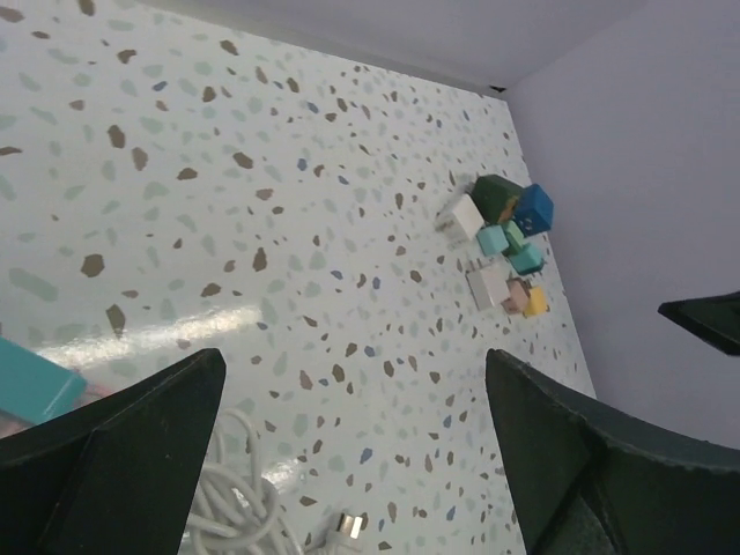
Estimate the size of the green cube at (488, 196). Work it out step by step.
Real size ≈ 6.7 cm
Edges: (473, 190), (514, 208)
Size in the image = √((514 - 473)² + (208 - 190)²) = 45 px
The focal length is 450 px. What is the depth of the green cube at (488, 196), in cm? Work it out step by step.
Depth = focal length × real size / size in the image = 450 × 6.7 / 45 = 67.0 cm
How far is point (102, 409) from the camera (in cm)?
9.0
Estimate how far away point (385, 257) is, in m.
0.55
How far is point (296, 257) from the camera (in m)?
0.46
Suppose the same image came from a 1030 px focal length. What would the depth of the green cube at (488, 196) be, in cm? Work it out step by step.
Depth = focal length × real size / size in the image = 1030 × 6.7 / 45 = 153.4 cm
